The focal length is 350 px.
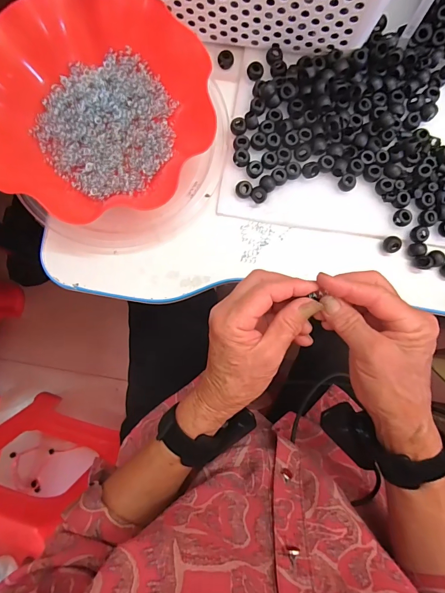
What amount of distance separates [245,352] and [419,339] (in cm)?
13.0

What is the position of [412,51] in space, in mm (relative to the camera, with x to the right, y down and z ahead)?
(196, -253, 373)

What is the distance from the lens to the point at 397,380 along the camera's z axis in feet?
0.859

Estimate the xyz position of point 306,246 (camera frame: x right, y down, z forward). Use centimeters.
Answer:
(9.1, -5.4, 38.2)

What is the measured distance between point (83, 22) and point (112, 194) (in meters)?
0.171

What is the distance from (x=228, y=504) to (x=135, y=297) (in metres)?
0.220

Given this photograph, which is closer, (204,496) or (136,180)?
(204,496)

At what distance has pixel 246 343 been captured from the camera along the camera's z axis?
0.908ft

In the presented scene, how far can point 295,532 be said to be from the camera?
0.282 m

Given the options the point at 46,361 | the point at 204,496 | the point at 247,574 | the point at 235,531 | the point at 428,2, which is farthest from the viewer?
the point at 46,361

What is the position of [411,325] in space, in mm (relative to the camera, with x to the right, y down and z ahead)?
(142, 22, 266)

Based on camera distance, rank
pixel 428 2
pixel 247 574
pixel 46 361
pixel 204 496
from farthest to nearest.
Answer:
pixel 46 361 → pixel 428 2 → pixel 204 496 → pixel 247 574

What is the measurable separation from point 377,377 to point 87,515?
27.5 cm

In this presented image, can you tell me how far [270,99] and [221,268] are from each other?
184mm

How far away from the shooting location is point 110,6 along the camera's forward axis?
34.4 cm

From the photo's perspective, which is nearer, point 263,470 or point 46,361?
point 263,470

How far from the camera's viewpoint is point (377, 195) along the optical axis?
0.377 meters

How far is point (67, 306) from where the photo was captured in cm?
112.6

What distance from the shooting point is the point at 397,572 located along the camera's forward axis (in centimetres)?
25.5

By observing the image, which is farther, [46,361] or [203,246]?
[46,361]

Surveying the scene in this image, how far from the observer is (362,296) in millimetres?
273

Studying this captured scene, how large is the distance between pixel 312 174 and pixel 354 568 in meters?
0.346

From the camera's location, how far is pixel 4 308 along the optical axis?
0.957 meters
